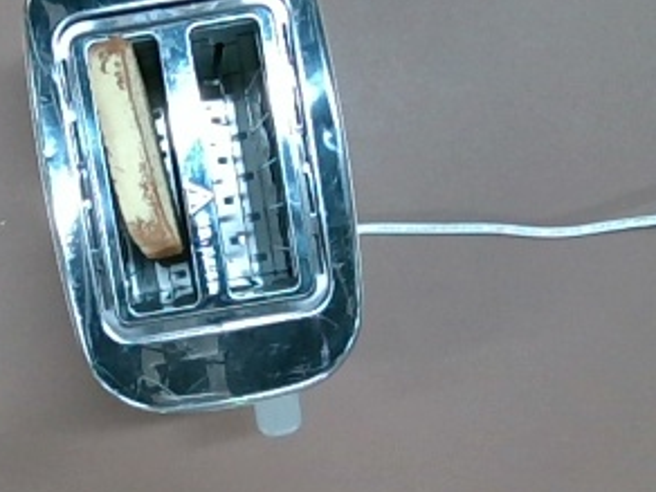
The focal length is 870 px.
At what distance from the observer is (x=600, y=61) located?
66.2 cm

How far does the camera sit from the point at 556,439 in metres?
0.662

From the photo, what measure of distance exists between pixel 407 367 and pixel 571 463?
14.3 centimetres

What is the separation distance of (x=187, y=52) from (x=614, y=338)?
39.5 centimetres

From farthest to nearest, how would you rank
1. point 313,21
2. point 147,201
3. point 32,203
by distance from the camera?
point 32,203 → point 313,21 → point 147,201

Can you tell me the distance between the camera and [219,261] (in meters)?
0.444

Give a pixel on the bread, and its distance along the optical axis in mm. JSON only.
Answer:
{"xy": [138, 178], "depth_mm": 417}

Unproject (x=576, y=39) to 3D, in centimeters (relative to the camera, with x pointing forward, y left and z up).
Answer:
(65.9, -17.2, 14.5)

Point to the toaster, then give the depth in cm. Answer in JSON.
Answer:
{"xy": [194, 165], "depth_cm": 44.1}

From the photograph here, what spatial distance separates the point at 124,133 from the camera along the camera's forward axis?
419 millimetres

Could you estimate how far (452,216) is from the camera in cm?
64.7

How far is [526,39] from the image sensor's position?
2.146 ft

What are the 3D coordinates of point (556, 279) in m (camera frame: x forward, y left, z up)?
(0.659, -0.162, -0.026)

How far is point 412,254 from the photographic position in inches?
25.31

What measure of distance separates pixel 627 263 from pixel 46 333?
0.424 m

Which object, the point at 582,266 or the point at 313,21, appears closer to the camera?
the point at 313,21

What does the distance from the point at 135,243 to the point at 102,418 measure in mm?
211

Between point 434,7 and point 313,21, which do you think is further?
point 434,7

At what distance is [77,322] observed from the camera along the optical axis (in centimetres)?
43.2
